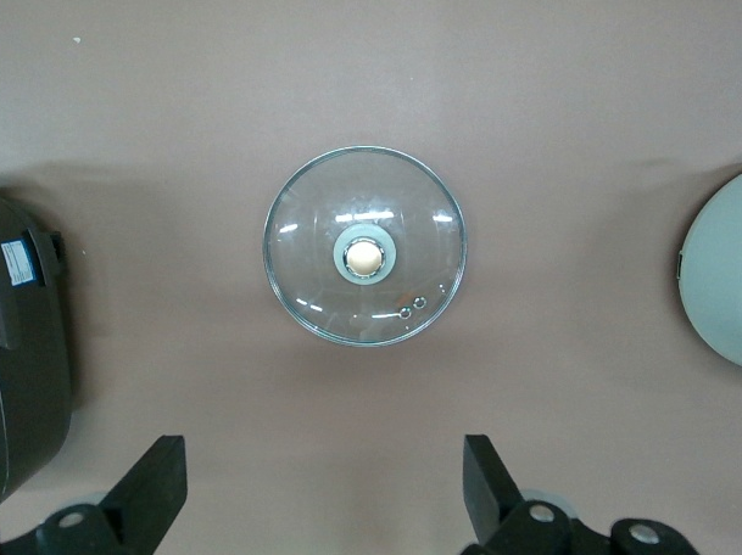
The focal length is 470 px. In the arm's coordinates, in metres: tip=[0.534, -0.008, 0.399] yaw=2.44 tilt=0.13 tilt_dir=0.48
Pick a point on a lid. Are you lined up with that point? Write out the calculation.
Lid: pixel (364, 245)
Going straight down, the gripper lands at: (362, 257)
Error right in the image ~ 0.002 m
Error up in the image ~ 0.013 m
Image right, in the arm's axes = (cos(yaw), sin(yaw)) = (cos(2.44), sin(2.44)) = (-0.764, 0.645)
Image up, in the arm's axes = (-sin(yaw), cos(yaw)) = (-0.645, -0.764)
Move = error right * image right + error up * image up = 0.002 * (-0.764, 0.645) + 0.013 * (-0.645, -0.764) = (-0.010, -0.009) m
New position = tip + move = (0.534, -0.008) + (-0.010, -0.009) = (0.524, -0.017) m
Length of the move = sqrt((-0.010)**2 + (-0.009)**2) = 0.013 m
Lined up (within 0.02 m)? 0.013 < 0.02, so yes
